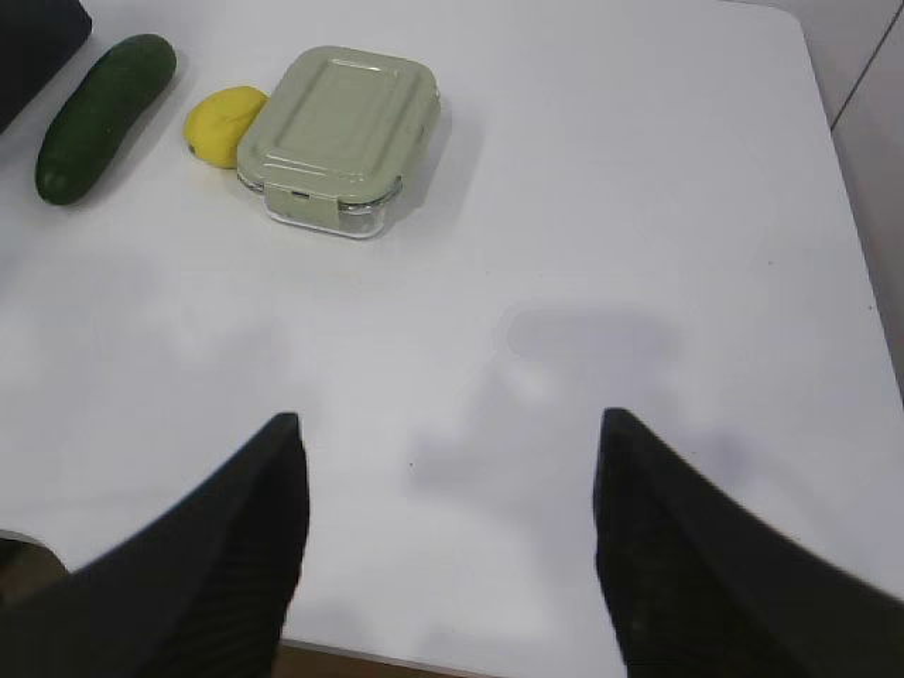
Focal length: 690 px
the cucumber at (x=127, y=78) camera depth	0.491 m.
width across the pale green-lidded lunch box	0.105 m.
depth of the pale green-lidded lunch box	0.427 m.
